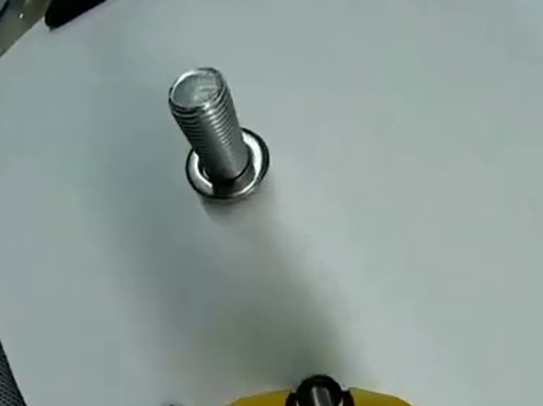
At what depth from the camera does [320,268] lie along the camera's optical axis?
0.436ft

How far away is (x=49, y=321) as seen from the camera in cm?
13.5

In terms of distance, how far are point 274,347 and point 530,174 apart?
18.4cm

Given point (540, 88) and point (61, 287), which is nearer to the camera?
point (61, 287)

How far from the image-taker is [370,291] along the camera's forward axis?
0.127 m

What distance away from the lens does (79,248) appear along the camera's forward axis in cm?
14.7

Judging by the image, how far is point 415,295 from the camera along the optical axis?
0.125 metres

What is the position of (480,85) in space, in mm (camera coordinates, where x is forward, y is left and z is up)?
(165, -139, 90)

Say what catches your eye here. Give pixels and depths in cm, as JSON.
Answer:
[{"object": "white tabletop", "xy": [460, 173], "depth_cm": 14.3}, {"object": "wider metal collar", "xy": [229, 176], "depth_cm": 12.9}, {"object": "threaded stud", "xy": [212, 118], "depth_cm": 9.2}]

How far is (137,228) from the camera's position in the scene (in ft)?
0.482

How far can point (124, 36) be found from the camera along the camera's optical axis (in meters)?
0.205

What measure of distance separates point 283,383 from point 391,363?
0.166 feet

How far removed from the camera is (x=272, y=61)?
6.93 inches

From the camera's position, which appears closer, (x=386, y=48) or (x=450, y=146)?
(x=450, y=146)

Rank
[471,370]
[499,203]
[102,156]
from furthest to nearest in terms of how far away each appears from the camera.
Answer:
[102,156]
[499,203]
[471,370]

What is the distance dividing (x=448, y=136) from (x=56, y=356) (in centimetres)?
26.1

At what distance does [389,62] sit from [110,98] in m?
0.184

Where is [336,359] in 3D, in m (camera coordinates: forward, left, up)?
(0.119, -0.028, -0.068)
